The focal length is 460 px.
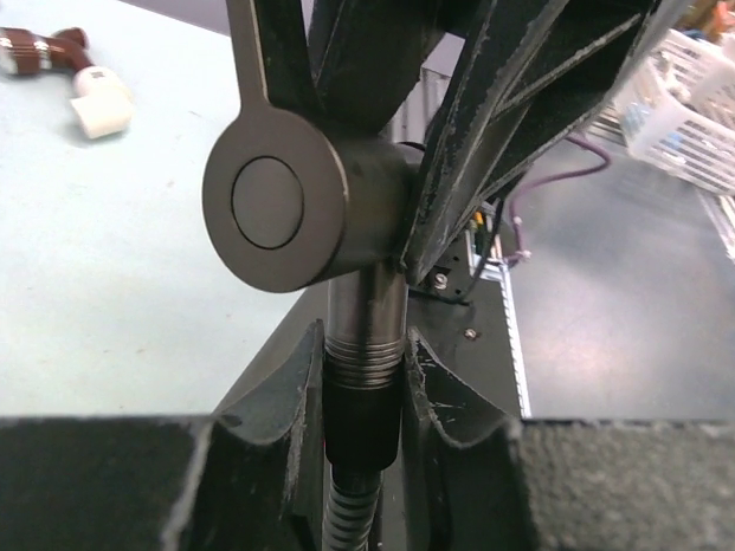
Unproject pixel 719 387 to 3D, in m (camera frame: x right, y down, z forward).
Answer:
(0.364, 0.116, 0.469)

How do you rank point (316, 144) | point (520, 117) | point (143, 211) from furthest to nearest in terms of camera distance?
point (143, 211) → point (520, 117) → point (316, 144)

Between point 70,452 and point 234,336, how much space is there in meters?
0.32

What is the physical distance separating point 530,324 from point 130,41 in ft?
1.71

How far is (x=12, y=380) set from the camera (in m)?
0.28

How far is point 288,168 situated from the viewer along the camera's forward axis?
7.4cm

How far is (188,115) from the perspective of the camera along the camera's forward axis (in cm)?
46.9

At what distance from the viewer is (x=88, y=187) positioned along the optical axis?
0.38m

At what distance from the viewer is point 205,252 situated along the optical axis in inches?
14.92

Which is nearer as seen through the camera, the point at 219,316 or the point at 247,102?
the point at 247,102

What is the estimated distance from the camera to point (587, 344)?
17.61 inches

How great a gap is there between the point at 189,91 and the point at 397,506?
447 mm

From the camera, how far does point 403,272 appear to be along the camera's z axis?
0.352 feet

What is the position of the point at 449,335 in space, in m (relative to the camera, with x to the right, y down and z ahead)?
(0.071, 0.052, 0.399)

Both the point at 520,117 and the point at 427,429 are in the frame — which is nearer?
the point at 427,429

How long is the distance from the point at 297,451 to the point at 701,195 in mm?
845

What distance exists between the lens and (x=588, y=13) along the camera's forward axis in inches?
4.15

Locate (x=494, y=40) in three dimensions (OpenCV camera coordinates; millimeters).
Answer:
(22, -41, 81)

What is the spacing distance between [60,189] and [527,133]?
386 millimetres

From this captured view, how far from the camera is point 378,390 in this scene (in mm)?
114

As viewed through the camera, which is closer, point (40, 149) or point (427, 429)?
point (427, 429)

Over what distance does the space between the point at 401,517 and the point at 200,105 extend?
0.43 meters

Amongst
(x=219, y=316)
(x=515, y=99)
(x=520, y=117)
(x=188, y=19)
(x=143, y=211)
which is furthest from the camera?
(x=188, y=19)
